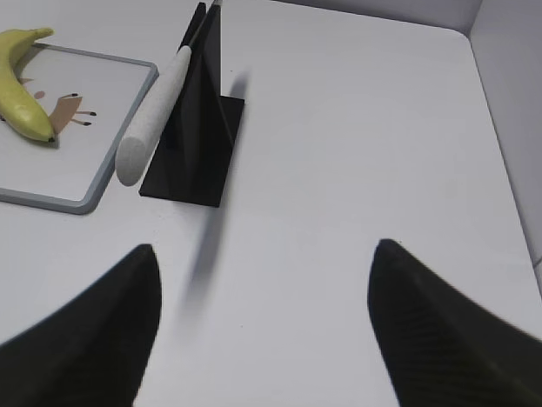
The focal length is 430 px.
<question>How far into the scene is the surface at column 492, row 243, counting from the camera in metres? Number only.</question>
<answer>0.420</answer>
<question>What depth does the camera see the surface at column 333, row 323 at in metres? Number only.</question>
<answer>0.359</answer>
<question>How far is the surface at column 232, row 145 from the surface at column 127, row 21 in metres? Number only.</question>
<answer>0.260</answer>
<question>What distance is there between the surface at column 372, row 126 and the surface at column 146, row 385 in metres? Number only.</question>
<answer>0.356</answer>
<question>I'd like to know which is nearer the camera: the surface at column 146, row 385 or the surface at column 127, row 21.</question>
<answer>surface at column 146, row 385</answer>
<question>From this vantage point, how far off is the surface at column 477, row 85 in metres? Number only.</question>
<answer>0.563</answer>
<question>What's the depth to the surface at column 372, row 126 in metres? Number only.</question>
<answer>0.499</answer>
